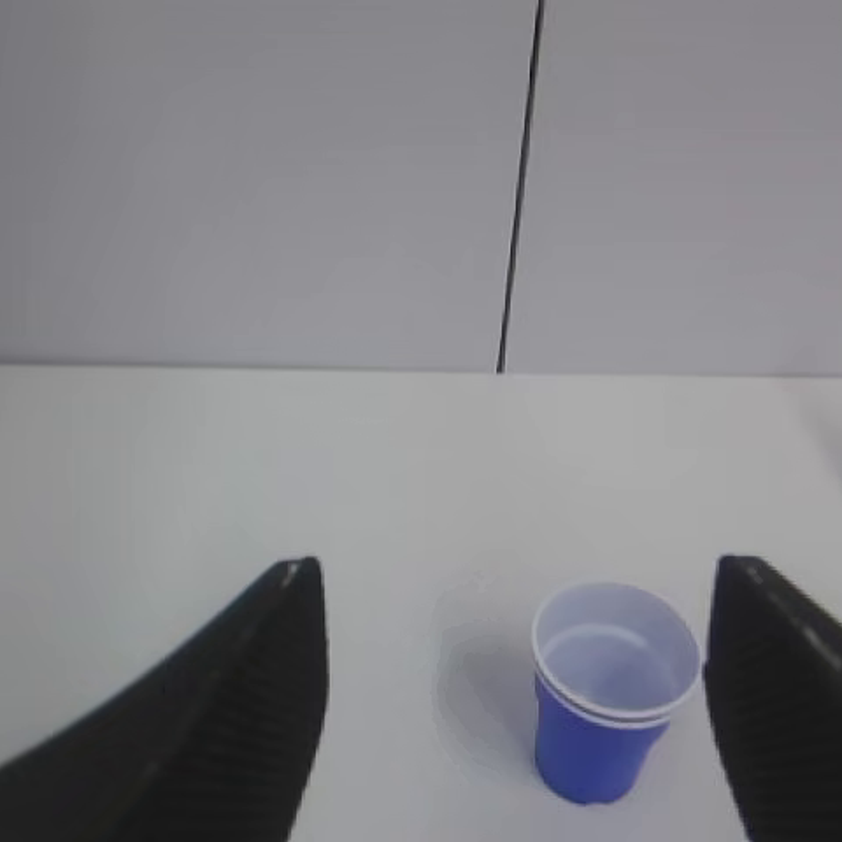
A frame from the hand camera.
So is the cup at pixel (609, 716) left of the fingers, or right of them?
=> right
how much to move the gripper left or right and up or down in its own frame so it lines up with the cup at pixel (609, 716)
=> 3.8 cm right, 16.6 cm down
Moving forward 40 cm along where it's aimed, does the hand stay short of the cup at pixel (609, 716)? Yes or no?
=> no
